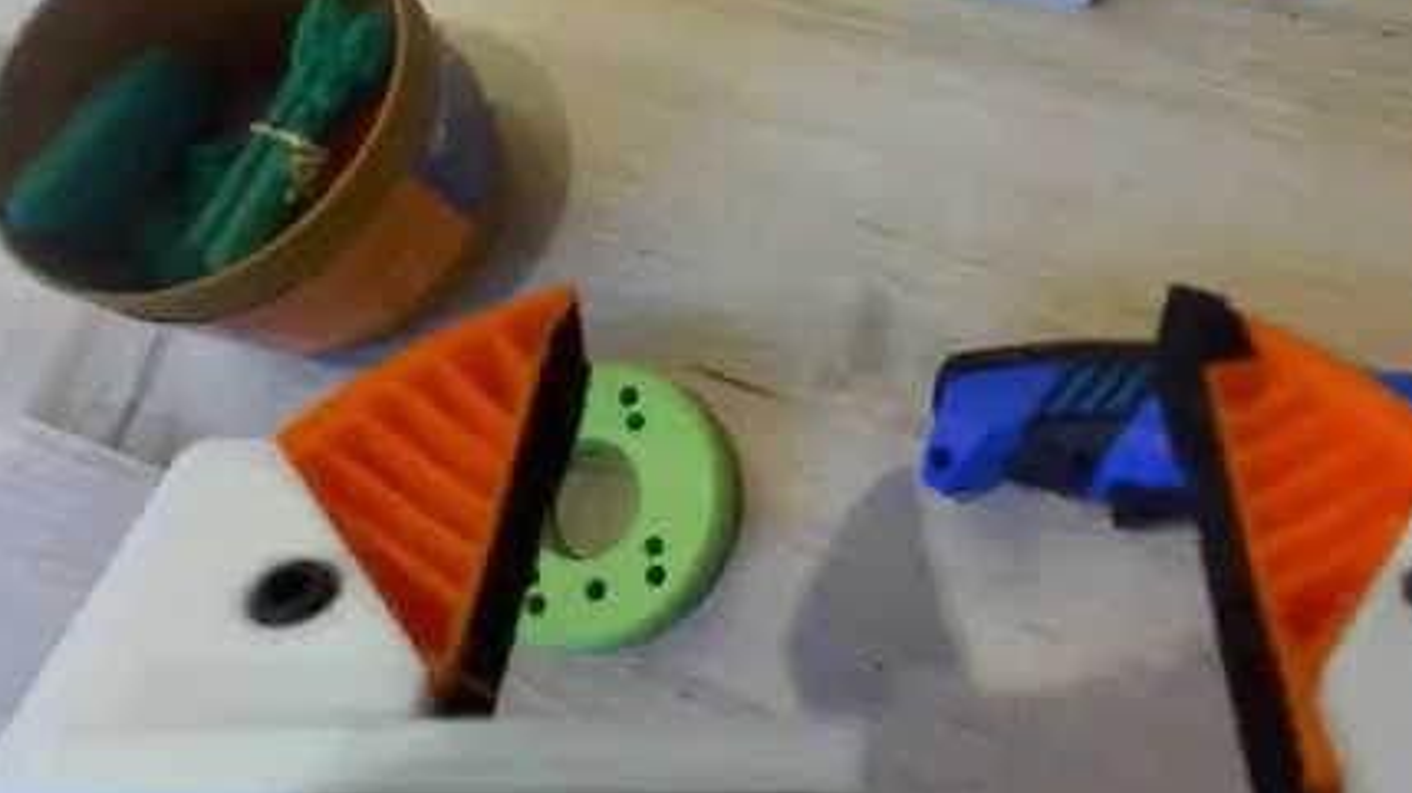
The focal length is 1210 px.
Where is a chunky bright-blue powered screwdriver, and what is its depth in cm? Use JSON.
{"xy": [1045, 406], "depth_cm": 34.2}
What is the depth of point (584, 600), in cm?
36.5
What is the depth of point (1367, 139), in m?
0.393
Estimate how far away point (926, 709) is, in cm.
35.6
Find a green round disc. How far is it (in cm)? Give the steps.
Pixel: (613, 597)
Edges: (604, 647), (682, 389)
Size in pixels = √((682 - 604)² + (647 - 389)²) = 270 px
True size ≈ 8.1 cm
Distance from the camera = focal length · true size / size in pixels = 1210 · 8.1 / 270 = 36.3 cm
